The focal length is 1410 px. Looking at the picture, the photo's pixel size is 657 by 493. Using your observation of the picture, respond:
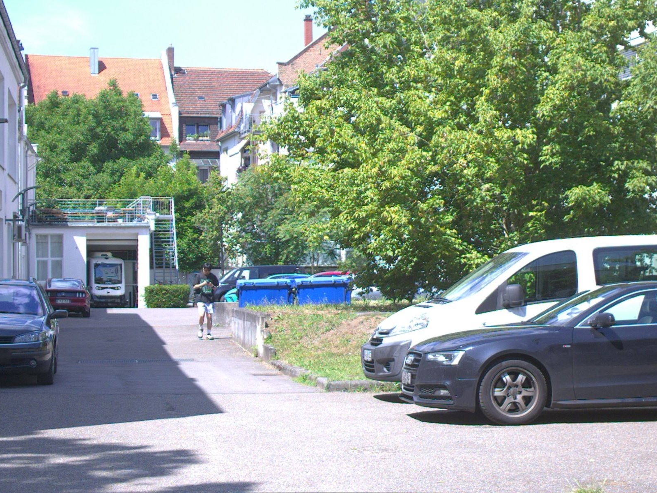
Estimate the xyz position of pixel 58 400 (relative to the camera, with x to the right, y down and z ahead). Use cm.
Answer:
(-325, 184, 1697)

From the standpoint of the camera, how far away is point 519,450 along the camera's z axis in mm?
11733

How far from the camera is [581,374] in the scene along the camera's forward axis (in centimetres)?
1333

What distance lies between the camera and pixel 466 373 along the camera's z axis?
13.3m

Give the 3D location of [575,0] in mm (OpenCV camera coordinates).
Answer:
(4680, -4618, 26606)

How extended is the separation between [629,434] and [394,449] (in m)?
2.42

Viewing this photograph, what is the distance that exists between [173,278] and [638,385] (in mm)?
66130

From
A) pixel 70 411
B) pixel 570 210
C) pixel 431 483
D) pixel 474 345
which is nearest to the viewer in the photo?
pixel 431 483

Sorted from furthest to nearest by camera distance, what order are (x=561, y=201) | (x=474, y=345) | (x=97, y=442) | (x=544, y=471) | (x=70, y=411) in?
(x=561, y=201), (x=70, y=411), (x=474, y=345), (x=97, y=442), (x=544, y=471)

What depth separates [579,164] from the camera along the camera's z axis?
926 inches

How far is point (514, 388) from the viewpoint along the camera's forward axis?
43.4 feet

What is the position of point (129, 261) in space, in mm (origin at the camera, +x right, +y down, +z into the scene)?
(-9743, 716, 68760)

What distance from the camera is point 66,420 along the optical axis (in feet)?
47.0

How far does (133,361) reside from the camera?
25.7 metres

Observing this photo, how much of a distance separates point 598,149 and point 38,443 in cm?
1394

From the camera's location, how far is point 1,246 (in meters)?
37.2

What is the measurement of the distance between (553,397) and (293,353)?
1130 cm

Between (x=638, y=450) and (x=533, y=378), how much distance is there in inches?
74.6

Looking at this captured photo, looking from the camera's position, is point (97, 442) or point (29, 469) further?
point (97, 442)

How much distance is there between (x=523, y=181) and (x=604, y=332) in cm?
1044

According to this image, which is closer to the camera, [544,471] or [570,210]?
[544,471]

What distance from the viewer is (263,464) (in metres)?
10.8
